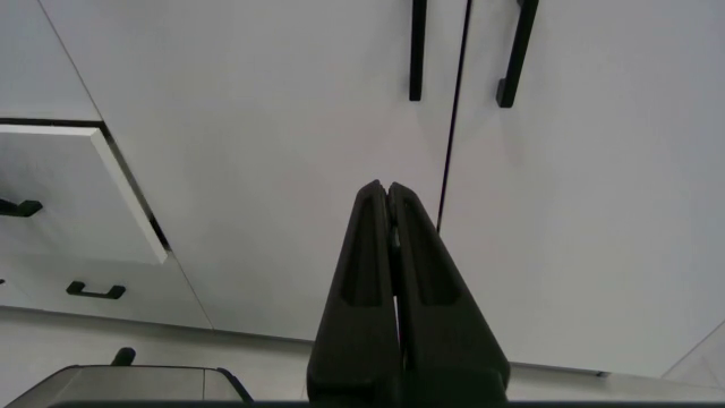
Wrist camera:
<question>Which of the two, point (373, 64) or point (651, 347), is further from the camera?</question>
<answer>point (651, 347)</answer>
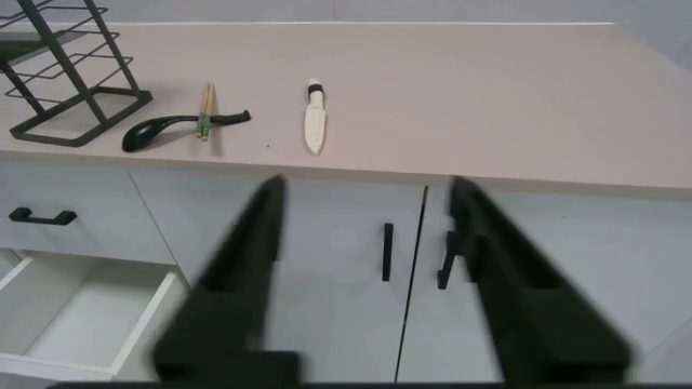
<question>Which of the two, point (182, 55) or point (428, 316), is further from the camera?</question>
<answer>point (182, 55)</answer>
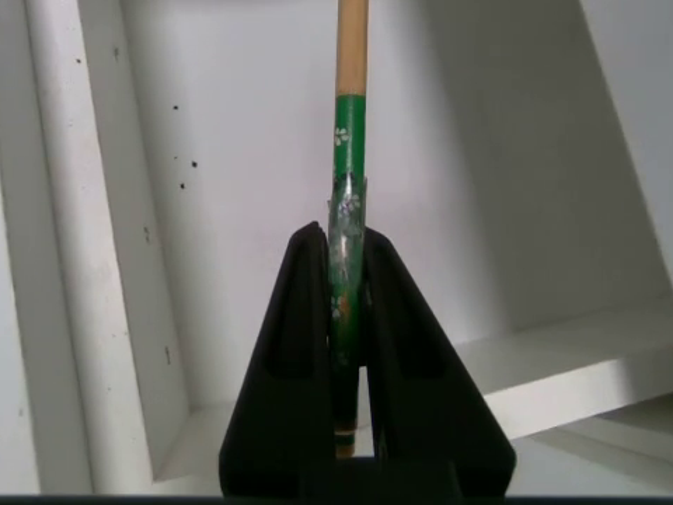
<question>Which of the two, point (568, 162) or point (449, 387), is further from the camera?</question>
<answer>point (568, 162)</answer>
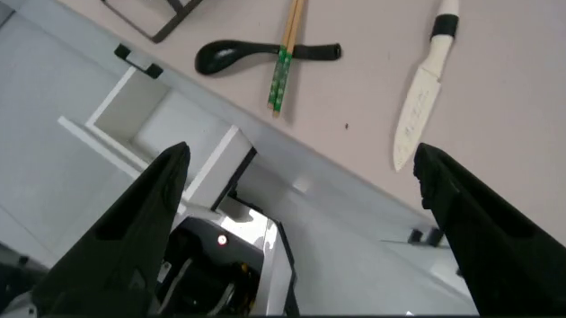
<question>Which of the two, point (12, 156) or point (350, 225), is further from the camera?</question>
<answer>point (12, 156)</answer>
